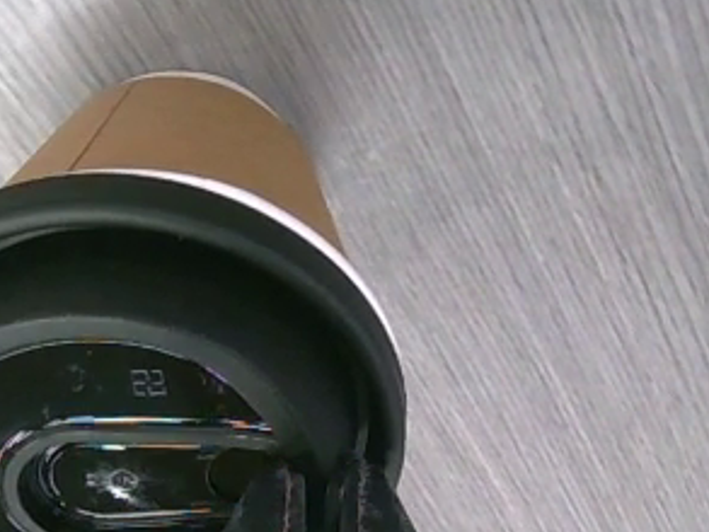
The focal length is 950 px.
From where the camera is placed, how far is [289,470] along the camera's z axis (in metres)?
0.132

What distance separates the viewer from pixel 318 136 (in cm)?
23.1

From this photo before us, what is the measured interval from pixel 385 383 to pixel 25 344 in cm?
5.2

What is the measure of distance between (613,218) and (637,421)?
7.0cm

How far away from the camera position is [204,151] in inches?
6.05

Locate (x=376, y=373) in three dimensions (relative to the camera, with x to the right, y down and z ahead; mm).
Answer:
(3, 16, 142)

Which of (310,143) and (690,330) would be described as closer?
(310,143)

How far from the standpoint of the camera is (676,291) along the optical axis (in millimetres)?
259

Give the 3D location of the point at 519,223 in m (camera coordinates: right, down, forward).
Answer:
(0.042, -0.010, 0.246)

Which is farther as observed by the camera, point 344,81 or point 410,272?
point 410,272

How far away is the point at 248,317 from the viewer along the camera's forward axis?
130 millimetres

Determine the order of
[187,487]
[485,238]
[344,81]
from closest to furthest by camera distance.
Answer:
[187,487] → [344,81] → [485,238]

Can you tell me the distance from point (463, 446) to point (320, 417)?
15.4cm

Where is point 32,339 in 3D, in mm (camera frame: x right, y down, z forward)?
(-44, 10, 127)

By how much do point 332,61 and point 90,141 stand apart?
81 mm

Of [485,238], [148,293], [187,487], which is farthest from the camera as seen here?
[485,238]

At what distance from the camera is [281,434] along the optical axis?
133 mm

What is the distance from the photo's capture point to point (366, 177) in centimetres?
23.7

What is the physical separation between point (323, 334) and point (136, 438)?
0.032 m

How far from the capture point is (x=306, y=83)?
0.225 meters

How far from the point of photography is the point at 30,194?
13.2cm

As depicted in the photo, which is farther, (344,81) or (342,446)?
(344,81)

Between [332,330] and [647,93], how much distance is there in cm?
12.9
